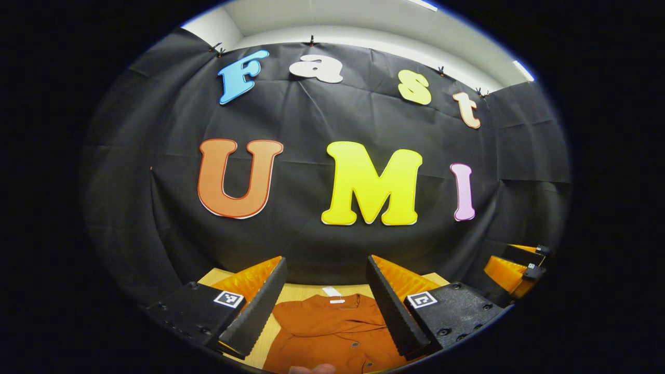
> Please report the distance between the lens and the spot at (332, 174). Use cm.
53.1 cm
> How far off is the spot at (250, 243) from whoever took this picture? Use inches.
20.0 in
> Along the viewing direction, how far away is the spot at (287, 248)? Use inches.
20.4 in
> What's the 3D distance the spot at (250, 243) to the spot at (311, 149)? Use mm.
427 mm
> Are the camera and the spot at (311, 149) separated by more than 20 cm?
yes
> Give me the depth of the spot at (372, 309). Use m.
0.435 m
